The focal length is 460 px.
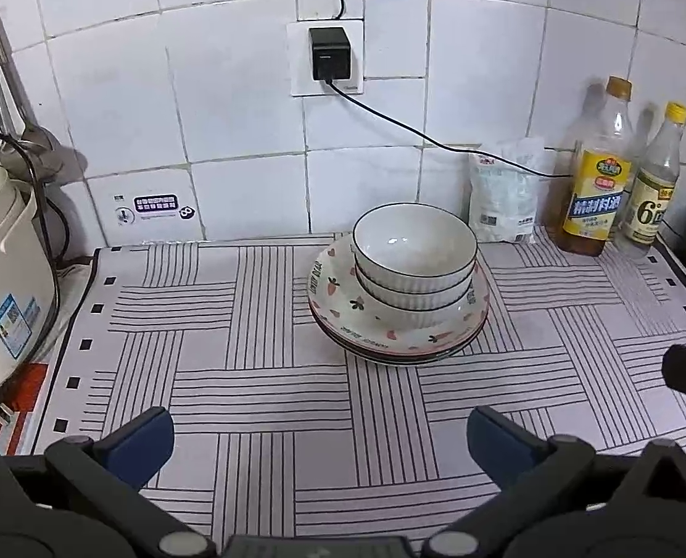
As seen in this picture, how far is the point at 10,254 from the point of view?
0.41 metres

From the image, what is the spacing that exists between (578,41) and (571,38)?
0.01 meters

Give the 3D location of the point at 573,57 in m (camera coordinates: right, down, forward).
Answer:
(0.300, -0.289, 0.500)

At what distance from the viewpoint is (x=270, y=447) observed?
397 millimetres

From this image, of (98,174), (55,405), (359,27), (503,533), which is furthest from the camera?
(98,174)

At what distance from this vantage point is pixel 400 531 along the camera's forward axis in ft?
1.11

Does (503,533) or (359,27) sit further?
(359,27)

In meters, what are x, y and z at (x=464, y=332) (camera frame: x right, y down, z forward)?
(0.121, 0.052, 0.451)

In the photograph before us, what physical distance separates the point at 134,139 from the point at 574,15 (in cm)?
57.2

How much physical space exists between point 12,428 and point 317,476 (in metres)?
0.34

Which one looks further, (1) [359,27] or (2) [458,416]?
(1) [359,27]

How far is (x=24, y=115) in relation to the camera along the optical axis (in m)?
0.46

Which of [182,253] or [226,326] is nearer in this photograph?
[226,326]

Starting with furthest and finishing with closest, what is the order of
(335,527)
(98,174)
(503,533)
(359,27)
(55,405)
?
(98,174), (359,27), (55,405), (335,527), (503,533)

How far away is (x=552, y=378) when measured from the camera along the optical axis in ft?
1.49

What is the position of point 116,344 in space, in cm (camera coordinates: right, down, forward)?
(-25.9, 7.2, 48.5)

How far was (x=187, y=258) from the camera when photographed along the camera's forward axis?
23.28 inches

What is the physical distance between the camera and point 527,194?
57.5 centimetres

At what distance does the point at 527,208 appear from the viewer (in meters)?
0.58

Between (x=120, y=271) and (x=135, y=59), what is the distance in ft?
0.92

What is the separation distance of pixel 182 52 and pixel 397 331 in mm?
389

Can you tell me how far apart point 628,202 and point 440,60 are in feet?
1.16

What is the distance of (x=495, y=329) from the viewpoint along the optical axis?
50.6cm
